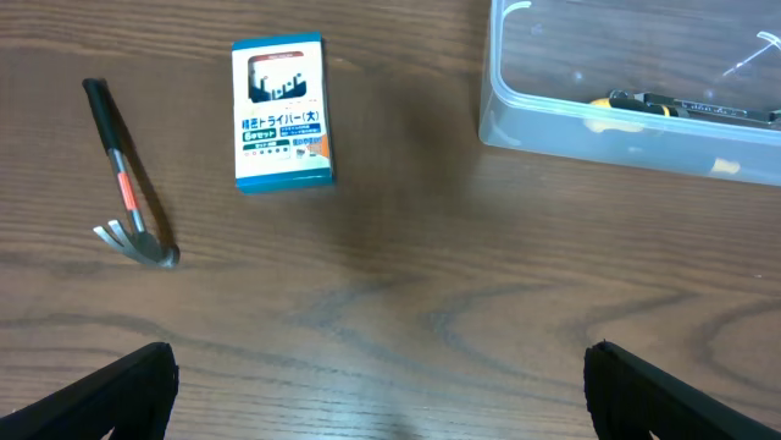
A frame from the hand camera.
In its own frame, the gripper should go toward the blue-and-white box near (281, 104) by 92 mm to the left and 14 mm up.
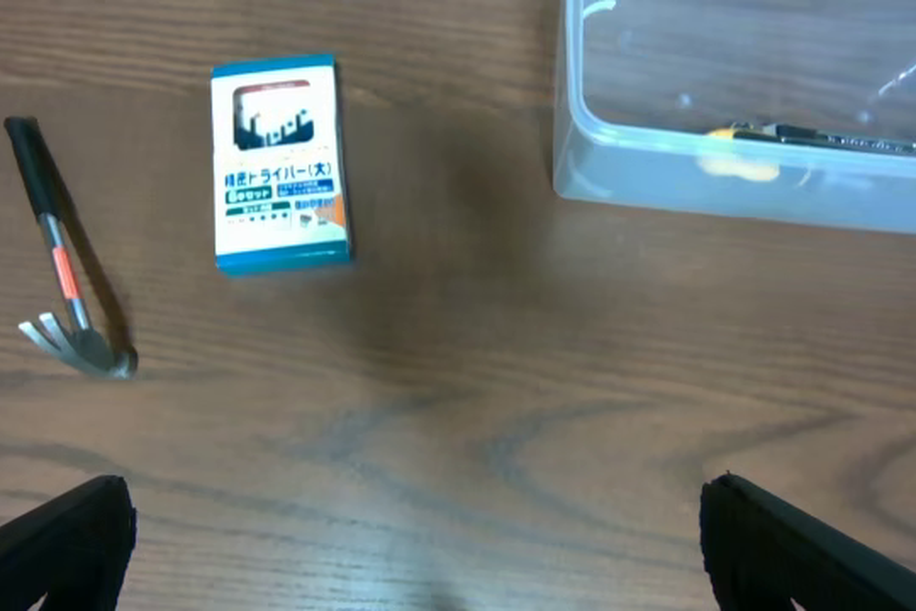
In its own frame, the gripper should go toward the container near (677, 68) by 164 mm to the right and 53 mm up.
